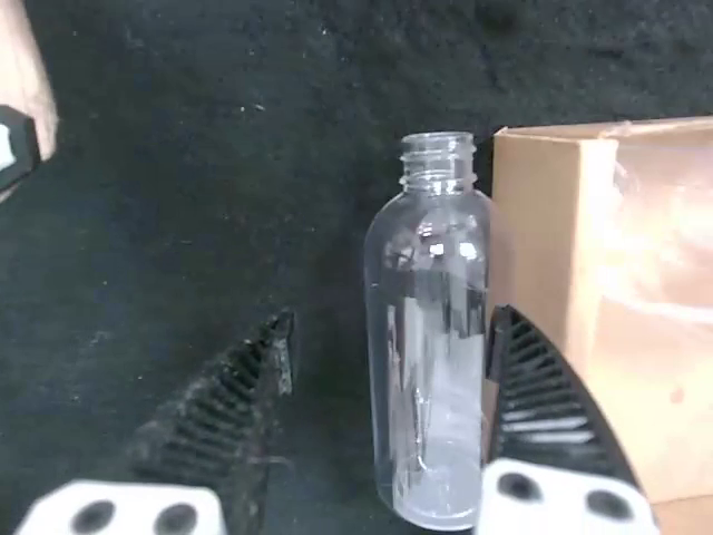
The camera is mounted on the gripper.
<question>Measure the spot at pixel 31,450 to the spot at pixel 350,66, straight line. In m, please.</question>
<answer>Just about 0.162 metres.</answer>
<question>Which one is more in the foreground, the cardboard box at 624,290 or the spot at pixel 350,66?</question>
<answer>Going with the spot at pixel 350,66.</answer>
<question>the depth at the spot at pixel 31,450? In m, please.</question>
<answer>Depth: 0.169 metres.</answer>
